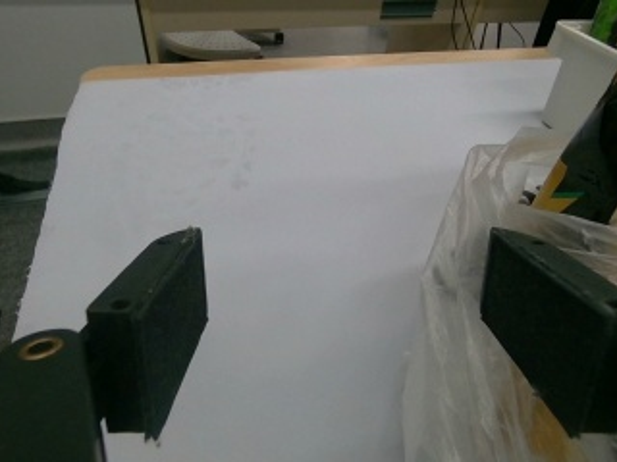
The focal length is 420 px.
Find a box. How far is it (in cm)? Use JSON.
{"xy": [590, 60], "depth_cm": 31.7}
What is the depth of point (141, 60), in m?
1.313
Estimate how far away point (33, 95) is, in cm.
127.0
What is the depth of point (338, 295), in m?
0.226
